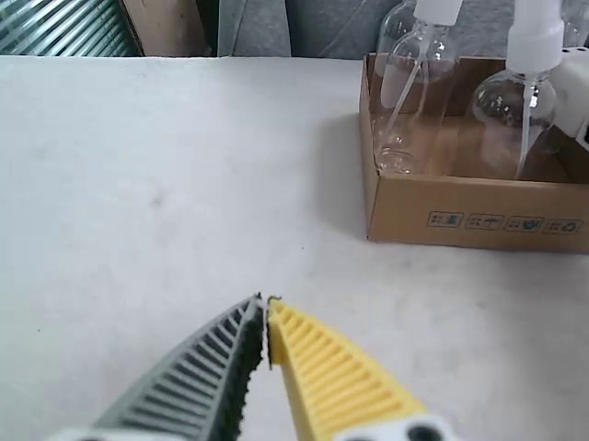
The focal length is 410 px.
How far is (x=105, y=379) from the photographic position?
0.674 ft

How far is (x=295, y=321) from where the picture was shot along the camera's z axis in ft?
0.384

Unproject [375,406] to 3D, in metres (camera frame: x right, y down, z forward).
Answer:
(0.017, 0.038, 0.085)

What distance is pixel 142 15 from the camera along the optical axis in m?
0.937

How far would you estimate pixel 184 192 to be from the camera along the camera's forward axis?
0.300 metres

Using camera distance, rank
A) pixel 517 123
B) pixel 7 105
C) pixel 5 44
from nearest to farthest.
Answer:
pixel 517 123
pixel 7 105
pixel 5 44

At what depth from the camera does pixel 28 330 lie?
0.225 metres

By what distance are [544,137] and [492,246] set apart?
0.248ft

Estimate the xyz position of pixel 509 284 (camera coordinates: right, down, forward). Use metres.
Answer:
(0.124, 0.037, 0.242)

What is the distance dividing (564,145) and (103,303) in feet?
1.090

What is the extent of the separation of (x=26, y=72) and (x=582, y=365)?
1.739 feet

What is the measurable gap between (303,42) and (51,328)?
0.377 meters

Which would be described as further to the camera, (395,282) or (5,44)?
(5,44)

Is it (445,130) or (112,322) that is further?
(445,130)

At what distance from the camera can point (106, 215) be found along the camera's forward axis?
0.934 feet

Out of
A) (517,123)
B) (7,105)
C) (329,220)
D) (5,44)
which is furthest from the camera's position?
(5,44)

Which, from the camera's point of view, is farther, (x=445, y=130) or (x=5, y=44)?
(x=5, y=44)

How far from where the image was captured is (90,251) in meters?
0.263

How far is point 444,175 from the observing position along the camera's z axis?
30.6cm

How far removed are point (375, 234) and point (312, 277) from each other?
0.048m

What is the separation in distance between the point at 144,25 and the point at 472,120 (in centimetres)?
94.2

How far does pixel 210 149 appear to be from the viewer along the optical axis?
0.336 m

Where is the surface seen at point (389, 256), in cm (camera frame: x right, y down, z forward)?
(5.9, 2.2, 25.7)
